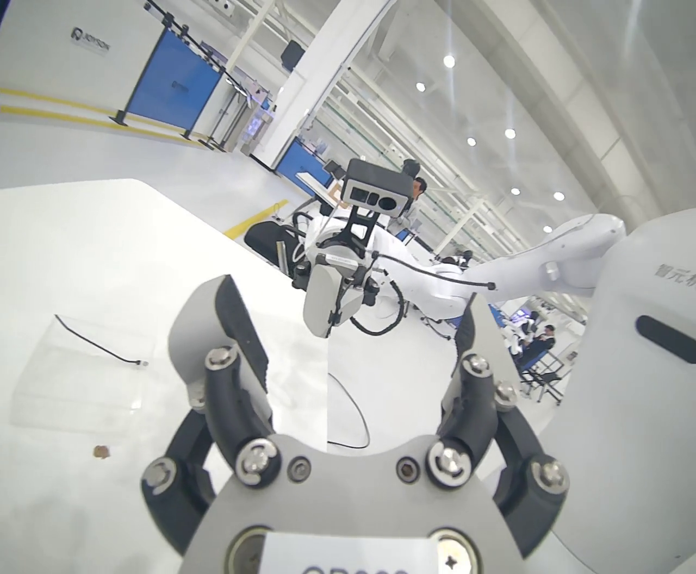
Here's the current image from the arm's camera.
Prompt: What is the depth value of the surface at (95,463), in metres? Digits only.
Response: 0.20

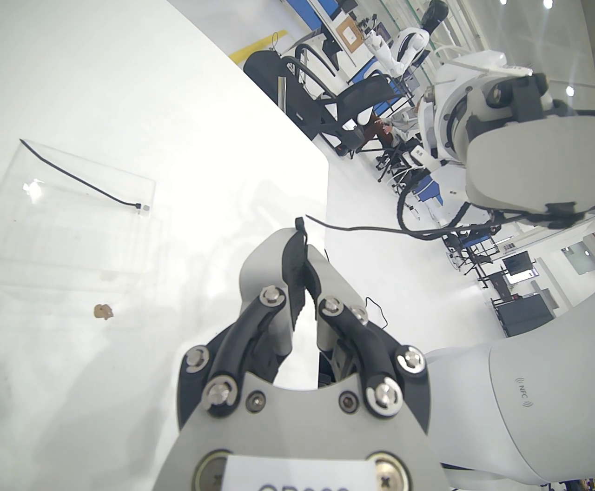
Prompt: What is the depth value of the surface at (209,287), in metres? Digits only.
Response: 0.23

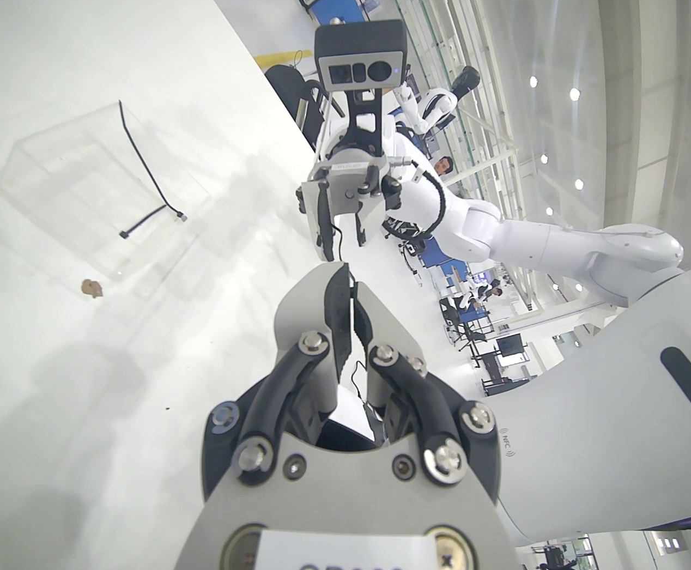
Prompt: What is the depth value of the surface at (511,104), in metres? Digits only.
Response: 4.52

